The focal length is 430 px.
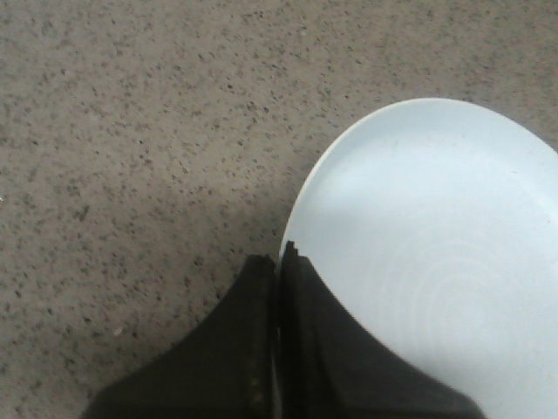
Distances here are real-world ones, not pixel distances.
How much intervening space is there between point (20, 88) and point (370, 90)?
0.610 feet

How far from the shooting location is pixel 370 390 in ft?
0.20

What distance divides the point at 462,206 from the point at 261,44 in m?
0.14

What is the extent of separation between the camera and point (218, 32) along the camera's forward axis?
0.819ft

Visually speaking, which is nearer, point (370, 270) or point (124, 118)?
point (370, 270)

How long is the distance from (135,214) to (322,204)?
3.49 inches

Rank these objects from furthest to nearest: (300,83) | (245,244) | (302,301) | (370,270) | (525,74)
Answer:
1. (525,74)
2. (300,83)
3. (245,244)
4. (370,270)
5. (302,301)

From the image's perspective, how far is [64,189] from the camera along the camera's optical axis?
0.20 metres

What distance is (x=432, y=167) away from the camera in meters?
0.20

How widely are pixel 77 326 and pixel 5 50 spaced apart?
0.501 feet

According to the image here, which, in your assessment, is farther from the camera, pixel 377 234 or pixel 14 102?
pixel 14 102

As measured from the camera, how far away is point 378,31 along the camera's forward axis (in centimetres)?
26.3

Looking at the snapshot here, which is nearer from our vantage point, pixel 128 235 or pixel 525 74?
pixel 128 235

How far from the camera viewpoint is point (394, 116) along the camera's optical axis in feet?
0.59

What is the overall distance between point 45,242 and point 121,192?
0.04 meters

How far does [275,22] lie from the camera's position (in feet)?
0.84

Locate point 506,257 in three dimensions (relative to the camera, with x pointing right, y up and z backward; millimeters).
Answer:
(104, -31, -197)

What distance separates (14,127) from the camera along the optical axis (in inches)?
8.32

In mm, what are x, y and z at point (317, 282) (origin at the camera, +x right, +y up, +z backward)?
(9, -23, -105)

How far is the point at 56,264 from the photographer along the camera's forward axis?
0.618 feet

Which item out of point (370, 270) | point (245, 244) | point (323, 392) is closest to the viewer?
point (323, 392)

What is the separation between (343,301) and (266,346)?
99mm

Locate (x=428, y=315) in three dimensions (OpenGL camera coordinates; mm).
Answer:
(62, -53, -180)
